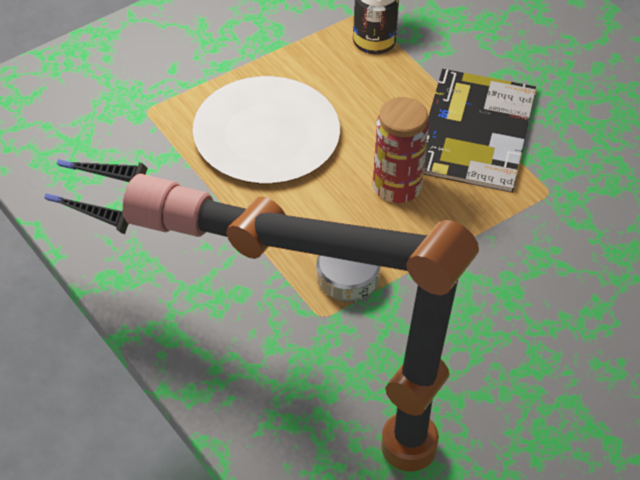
| the plate seen at (266, 129) distance from lens | 2.05m. |
| depth reading for the can seen at (346, 278) | 1.84m. |
| deeper of point (31, 420) and point (450, 388) | Point (31, 420). |
| camera depth of the book seen at (477, 129) | 2.05m. |
| estimated depth of the jar seen at (400, 149) | 1.88m. |
| viewer distance to point (400, 177) | 1.93m. |
| farther one between point (413, 439) and point (492, 158) | Point (492, 158). |
